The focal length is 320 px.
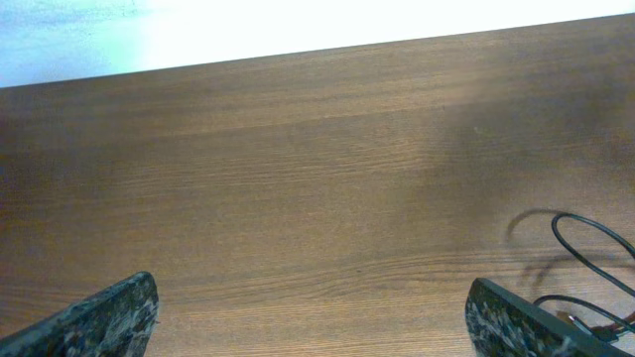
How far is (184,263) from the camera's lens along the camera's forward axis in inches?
18.28

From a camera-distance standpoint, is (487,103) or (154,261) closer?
(154,261)

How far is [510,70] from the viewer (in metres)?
0.54

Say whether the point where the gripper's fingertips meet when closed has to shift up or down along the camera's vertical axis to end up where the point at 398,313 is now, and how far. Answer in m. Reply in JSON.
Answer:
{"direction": "down", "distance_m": 0.142}

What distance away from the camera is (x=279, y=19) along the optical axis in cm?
52.4

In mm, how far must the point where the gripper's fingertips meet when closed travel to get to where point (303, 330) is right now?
364

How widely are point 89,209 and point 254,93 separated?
326 mm

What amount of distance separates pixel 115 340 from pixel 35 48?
682 millimetres

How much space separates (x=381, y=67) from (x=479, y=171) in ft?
0.79

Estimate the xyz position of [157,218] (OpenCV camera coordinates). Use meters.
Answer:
(-0.248, 0.061, 0.493)

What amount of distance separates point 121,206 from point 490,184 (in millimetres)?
566

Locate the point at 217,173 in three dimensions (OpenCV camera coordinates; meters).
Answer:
(-0.160, -0.010, 0.514)

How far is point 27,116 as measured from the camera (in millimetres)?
587

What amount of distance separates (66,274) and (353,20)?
23.49 inches

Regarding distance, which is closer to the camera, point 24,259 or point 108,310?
point 108,310

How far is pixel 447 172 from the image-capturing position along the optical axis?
0.48 metres

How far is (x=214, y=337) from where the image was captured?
16.71 inches

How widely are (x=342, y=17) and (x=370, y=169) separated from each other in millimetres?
257

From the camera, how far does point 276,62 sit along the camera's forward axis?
586mm

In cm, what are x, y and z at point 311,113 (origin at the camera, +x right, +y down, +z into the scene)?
(-1.2, -11.0, 54.1)

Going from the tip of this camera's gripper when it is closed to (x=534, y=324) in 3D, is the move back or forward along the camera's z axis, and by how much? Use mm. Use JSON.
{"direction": "back", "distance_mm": 26}

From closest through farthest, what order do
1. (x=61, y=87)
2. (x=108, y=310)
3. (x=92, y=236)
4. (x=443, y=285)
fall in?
(x=108, y=310) < (x=443, y=285) < (x=92, y=236) < (x=61, y=87)

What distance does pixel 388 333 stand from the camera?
41.0 centimetres

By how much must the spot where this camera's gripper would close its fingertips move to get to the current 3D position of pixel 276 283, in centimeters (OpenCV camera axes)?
(-5.7, 11.0, 34.9)

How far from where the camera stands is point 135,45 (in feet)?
1.80

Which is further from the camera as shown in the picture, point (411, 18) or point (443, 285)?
point (411, 18)

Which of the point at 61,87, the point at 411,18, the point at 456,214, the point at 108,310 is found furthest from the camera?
the point at 61,87
